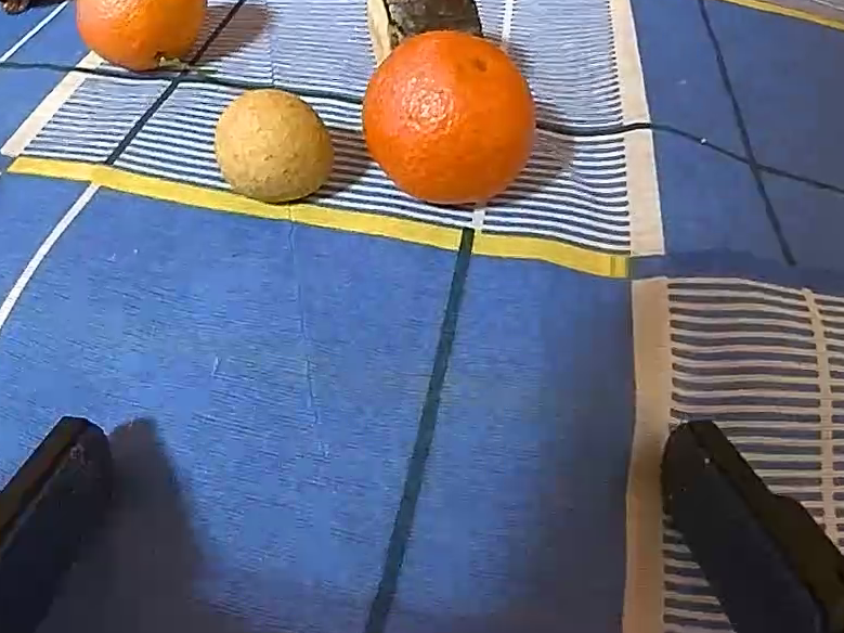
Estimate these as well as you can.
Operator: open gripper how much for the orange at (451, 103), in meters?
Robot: 0.037 m
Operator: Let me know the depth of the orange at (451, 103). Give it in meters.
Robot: 0.136 m
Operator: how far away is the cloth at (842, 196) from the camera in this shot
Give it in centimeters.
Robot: 15.8 cm
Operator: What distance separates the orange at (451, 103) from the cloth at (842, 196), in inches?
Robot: 4.7 in
